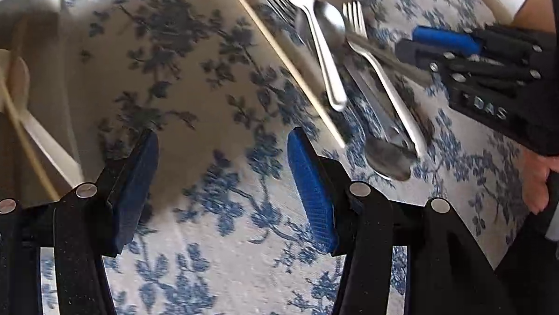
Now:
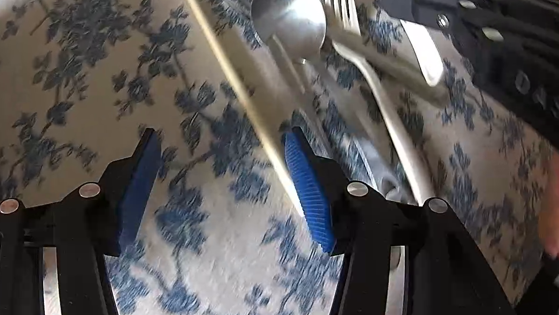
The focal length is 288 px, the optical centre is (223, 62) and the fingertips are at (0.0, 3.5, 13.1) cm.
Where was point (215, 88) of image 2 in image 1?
[277, 70]
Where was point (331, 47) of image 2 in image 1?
[348, 45]
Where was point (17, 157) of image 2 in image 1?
[122, 124]
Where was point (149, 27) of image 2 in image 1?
[223, 31]
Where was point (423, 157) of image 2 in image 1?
[415, 116]
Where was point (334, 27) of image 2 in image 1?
[350, 32]
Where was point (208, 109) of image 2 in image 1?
[274, 83]
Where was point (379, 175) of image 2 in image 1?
[386, 125]
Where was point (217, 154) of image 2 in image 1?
[283, 111]
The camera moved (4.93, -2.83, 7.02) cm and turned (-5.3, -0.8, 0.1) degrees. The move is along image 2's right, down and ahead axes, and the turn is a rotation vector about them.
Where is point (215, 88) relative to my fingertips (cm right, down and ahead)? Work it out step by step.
Same point in image 1: (277, 70)
Lens distortion: small
With the camera's turn undone = (277, 70) rotated by (5.3, 0.8, -0.1) degrees = (281, 43)
Parallax in x = 281 - 215 = 66 px
Pixels from centre = 281 - 223 = 58 px
Depth = (focal length · move right - pixels from centre · move ahead) / parallax = (288 · 4.93 - 58 · 7.02) / 66 = (1419.84 - 407.16) / 66 = 1012.68 / 66 = 15.3 cm
Right of the camera = (x - centre x) · depth / focal length = (215 - 223) · 15.3 / 288 = -0.4 cm
Down from the camera = (y - centre y) · depth / focal length = (88 - 62) · 15.3 / 288 = 1.4 cm
From the fingertips = (right, down, depth) - fingertips = (-0.4, 1.4, 15.3) - (0.0, 3.5, 13.1) = (-0.4, -2.1, 2.2) cm
Would closing now pinch that exact spot? no
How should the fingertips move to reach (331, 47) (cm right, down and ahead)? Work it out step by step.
Same point in image 1: (348, 45)
Lens distortion: small
With the camera's turn undone = (348, 45) rotated by (5.3, 0.8, -0.1) degrees = (354, 18)
Parallax in y = 18 - 47 = -29 px
Pixels from centre = 18 - 62 = -44 px
Depth = (focal length · move down - pixels from centre · move ahead) / parallax = (288 · (-2.83) - (-44) · 7.02) / (-29) = (-815.04 - (-308.88)) / (-29) = -506.16 / (-29) = 17.5 cm
Right of the camera ≈ 6.8 cm
Down from the camera ≈ -1.0 cm
From the fingertips = (right, down, depth) - fingertips = (6.8, -1.0, 17.5) - (0.0, 3.5, 13.1) = (6.8, -4.5, 4.4) cm
Would closing now pinch that exact spot? no
